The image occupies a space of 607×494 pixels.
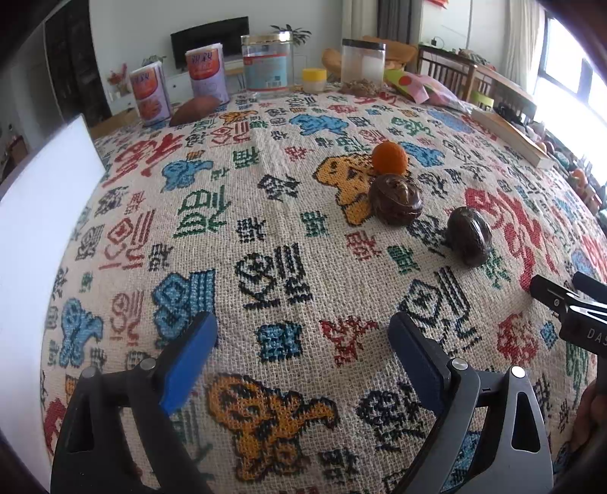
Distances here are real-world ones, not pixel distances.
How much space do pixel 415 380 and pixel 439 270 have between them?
0.080 meters

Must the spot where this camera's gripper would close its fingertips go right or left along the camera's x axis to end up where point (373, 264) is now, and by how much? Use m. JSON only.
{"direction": "right", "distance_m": 0.044}

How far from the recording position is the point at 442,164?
211 millimetres

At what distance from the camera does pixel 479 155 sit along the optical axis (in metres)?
0.240

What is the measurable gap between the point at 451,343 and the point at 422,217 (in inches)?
3.82

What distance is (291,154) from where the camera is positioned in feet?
0.705

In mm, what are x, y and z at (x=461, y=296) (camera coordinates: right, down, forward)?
(100, 28, 119)

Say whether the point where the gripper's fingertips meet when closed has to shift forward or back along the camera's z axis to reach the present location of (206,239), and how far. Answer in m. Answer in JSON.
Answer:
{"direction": "forward", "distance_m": 0.020}

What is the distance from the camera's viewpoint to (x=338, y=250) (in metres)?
0.143

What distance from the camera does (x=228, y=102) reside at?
1.125ft

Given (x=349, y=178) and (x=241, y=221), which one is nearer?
(x=241, y=221)

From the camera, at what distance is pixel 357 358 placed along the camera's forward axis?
10.3 cm

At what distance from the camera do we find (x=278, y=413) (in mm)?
88

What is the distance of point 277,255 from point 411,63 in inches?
99.84

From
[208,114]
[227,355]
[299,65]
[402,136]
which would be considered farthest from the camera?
[299,65]

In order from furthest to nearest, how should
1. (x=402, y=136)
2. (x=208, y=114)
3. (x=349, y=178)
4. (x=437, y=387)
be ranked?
1. (x=208, y=114)
2. (x=402, y=136)
3. (x=349, y=178)
4. (x=437, y=387)

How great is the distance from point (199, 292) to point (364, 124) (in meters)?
0.277

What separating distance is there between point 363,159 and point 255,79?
0.265 m

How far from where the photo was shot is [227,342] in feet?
0.358

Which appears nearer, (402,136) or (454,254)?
(454,254)

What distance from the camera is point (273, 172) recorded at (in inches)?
7.57

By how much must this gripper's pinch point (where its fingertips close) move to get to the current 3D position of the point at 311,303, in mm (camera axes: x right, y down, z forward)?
(6, -8, -10)

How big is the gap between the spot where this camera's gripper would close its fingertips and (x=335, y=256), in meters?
0.040

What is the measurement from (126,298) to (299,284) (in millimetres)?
116

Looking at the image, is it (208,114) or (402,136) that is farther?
(208,114)

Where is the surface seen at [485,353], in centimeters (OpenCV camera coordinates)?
(10.8, 6.0, 9.5)

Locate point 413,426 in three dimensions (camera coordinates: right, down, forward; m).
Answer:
(0.054, 0.083, 0.079)
